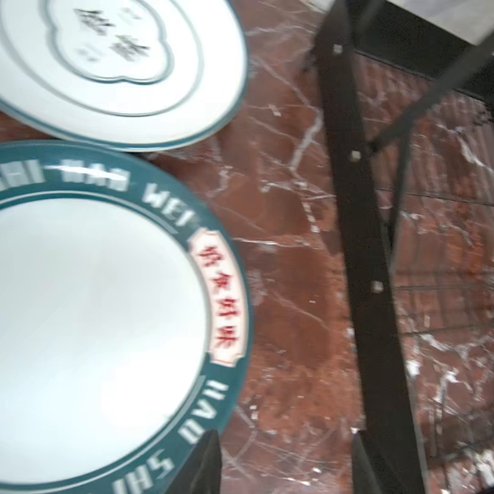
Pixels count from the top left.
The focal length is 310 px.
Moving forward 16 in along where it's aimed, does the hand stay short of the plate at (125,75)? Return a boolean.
False

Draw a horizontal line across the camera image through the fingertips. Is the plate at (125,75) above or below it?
Above

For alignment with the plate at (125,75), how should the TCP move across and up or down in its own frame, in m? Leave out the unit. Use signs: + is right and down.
(-0.123, -0.108)

